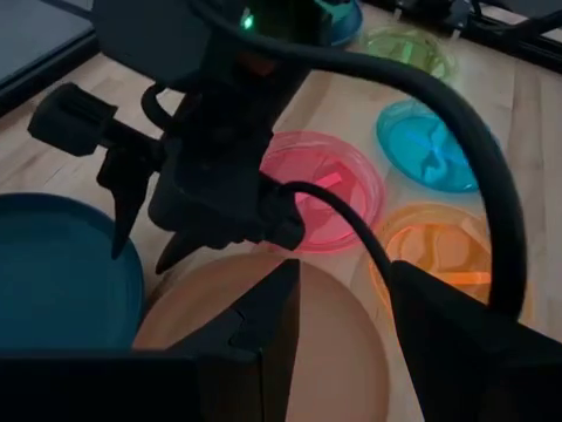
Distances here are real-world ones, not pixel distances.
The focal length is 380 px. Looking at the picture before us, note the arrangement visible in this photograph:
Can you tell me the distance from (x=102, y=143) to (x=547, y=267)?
0.41 meters

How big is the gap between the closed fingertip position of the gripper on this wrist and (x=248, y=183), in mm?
116

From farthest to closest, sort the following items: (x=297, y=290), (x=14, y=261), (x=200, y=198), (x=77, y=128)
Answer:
(x=14, y=261)
(x=77, y=128)
(x=200, y=198)
(x=297, y=290)

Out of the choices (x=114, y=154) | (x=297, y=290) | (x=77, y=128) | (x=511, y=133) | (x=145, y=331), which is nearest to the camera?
(x=297, y=290)

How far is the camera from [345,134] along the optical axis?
0.45 m

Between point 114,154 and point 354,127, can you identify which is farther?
point 354,127

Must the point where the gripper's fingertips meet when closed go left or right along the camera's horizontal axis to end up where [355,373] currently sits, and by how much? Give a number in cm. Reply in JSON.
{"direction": "right", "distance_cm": 3.8}

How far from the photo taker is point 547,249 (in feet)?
1.25

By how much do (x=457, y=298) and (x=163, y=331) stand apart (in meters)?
0.25

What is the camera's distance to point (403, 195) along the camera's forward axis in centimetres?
40.5

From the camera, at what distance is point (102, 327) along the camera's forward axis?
0.925 ft

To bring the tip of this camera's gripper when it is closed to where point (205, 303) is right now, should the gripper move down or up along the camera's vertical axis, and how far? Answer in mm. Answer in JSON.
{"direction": "down", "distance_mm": 53}

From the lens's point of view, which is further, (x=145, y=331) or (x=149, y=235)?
(x=149, y=235)

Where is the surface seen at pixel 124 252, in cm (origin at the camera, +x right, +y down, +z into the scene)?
(-12.0, 3.2, 30.5)

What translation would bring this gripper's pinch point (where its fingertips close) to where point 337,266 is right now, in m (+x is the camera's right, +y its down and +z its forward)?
(0.032, 0.031, 0.236)

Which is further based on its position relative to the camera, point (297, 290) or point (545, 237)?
point (545, 237)

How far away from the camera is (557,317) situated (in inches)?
13.17

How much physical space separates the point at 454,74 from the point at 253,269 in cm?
45.6

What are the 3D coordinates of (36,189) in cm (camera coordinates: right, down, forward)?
(-22.0, -1.9, 36.2)

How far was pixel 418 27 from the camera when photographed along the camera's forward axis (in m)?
0.64

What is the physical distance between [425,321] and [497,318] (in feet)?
0.05

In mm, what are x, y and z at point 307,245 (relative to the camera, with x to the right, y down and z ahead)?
(25, 32, 354)

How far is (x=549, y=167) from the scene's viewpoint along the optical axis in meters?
0.46

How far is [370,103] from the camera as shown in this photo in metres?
0.49

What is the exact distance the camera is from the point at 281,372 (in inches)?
3.10

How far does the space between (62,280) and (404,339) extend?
0.29m

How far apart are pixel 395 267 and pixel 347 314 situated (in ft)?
0.76
